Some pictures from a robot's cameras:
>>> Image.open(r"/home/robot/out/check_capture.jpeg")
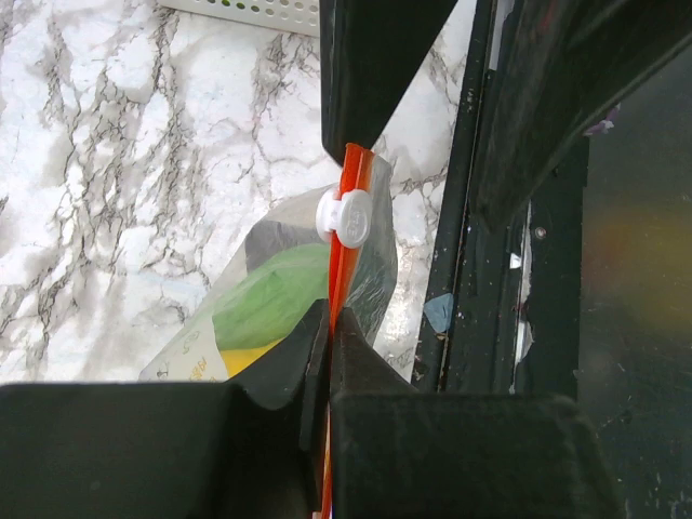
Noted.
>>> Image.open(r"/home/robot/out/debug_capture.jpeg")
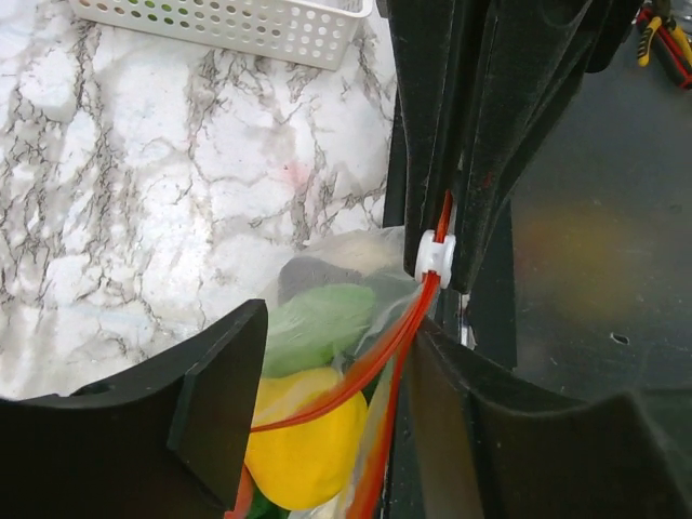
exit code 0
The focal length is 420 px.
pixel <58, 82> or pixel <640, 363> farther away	pixel <640, 363>
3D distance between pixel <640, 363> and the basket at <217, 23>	57.3 centimetres
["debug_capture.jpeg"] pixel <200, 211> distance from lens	38.5 centimetres
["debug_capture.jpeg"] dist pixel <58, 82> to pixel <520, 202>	48.9 centimetres
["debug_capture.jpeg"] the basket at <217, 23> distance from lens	41.4 centimetres
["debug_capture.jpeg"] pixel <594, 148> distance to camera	55.7 centimetres
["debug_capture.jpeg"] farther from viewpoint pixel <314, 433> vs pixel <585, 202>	pixel <585, 202>
